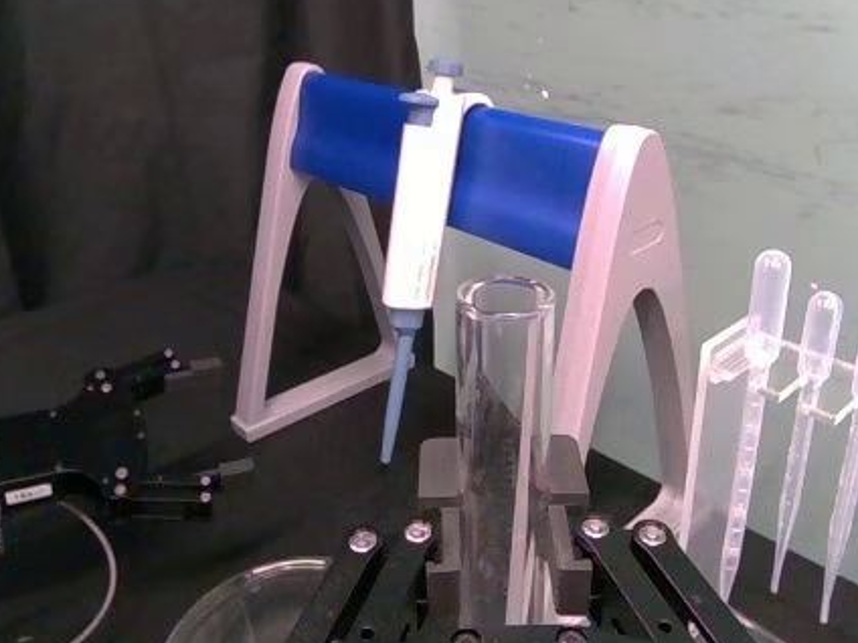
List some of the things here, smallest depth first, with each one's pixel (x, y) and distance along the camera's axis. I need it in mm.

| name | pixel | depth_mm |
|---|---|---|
| white micropipette | [822, 320] | 326 |
| white micropipette | [769, 288] | 340 |

